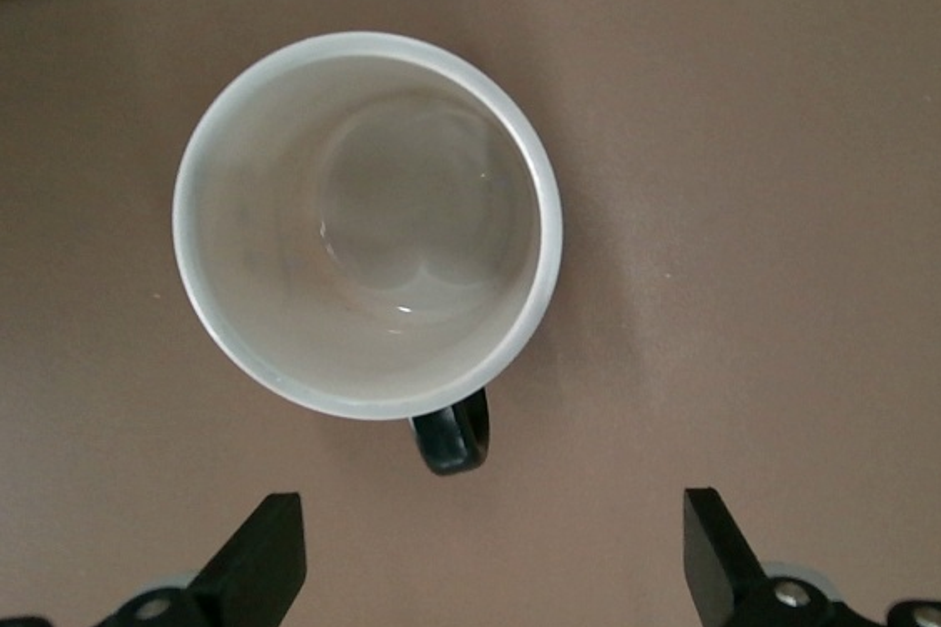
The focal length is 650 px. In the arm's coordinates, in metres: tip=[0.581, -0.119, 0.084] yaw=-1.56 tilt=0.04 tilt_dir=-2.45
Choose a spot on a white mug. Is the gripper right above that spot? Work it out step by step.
White mug: at (369, 225)
Spot straight below the gripper: (501, 382)
Offset right in the picture: about -0.049 m
Offset up in the picture: about 0.063 m
Picture right, in the arm's axes = (cos(yaw), sin(yaw)) = (cos(-1.56), sin(-1.56)) = (0.011, -1.000)
Picture up, in the arm's axes = (-sin(yaw), cos(yaw)) = (1.000, 0.011)
Move = offset right * picture right + offset up * picture up = -0.049 * (0.011, -1.000) + 0.063 * (1.000, 0.011) = (0.062, 0.050) m
Target = tip + move = (0.581, -0.119) + (0.062, 0.050) = (0.643, -0.069) m
Length of the move = sqrt(0.062^2 + 0.050^2) = 0.080 m
Lined up (within 0.02 m)? 0.080 >= 0.02, so no
